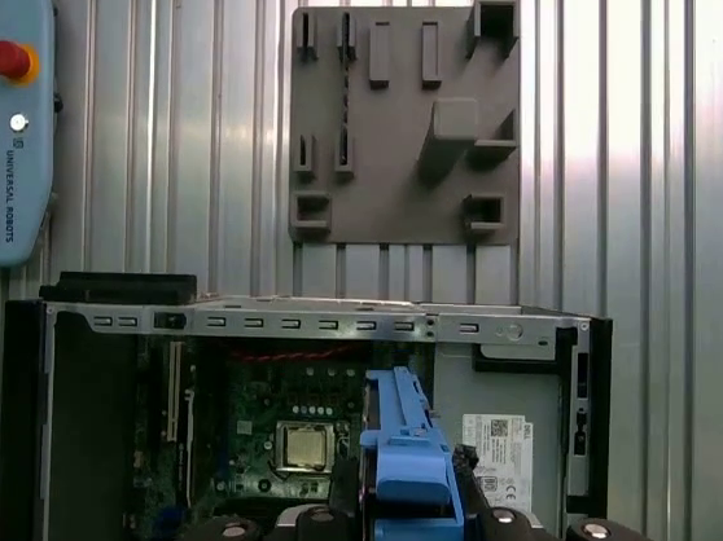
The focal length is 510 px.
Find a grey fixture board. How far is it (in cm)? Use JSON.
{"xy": [406, 95], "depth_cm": 45.8}
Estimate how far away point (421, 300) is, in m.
0.466
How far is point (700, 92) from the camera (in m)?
0.464
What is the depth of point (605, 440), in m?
0.296
